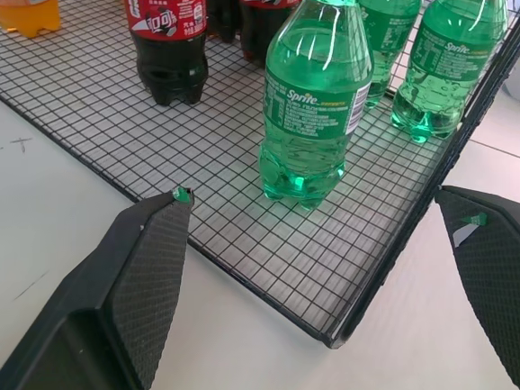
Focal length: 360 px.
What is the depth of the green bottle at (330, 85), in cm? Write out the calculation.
Physical size ~ 6.0 cm
Edge pixels: (264, 80), (368, 88)
Apparent size = sqrt((368 - 264)**2 + (88 - 80)**2) = 104 px
Depth = focal length * physical size / apparent size = 360 * 6.0 / 104 = 20.8 cm
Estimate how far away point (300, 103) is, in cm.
19.8
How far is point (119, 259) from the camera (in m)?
0.064
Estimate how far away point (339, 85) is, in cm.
19.3
